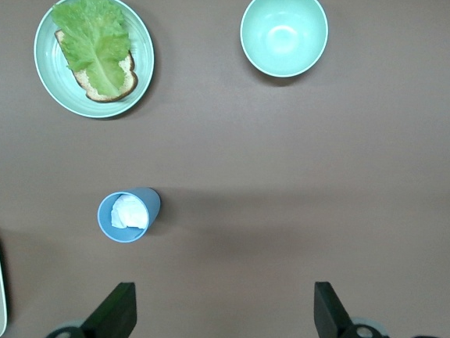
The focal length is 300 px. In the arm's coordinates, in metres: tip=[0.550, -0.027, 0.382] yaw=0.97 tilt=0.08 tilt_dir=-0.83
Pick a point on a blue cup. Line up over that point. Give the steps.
Blue cup: at (128, 216)
Going straight down, the gripper lands at: (243, 171)
Error right in the picture ≈ -0.191 m
Error up in the picture ≈ -0.059 m
Picture right, in the arm's axes = (cos(yaw), sin(yaw)) = (cos(0.97), sin(0.97)) = (0.565, 0.825)
Picture up, in the arm's axes = (-sin(yaw), cos(yaw)) = (-0.825, 0.565)
Move = error right × picture right + error up × picture up = -0.191 × (0.565, 0.825) + (-0.059) × (-0.825, 0.565) = (-0.059, -0.191) m
Goal = tip + move = (0.550, -0.027) + (-0.059, -0.191) = (0.491, -0.218) m
Length of the move = √((-0.059)² + (-0.191)²) = 0.200 m
Lined up before moving (within 0.02 m)? 0.200 ≥ 0.02, so no
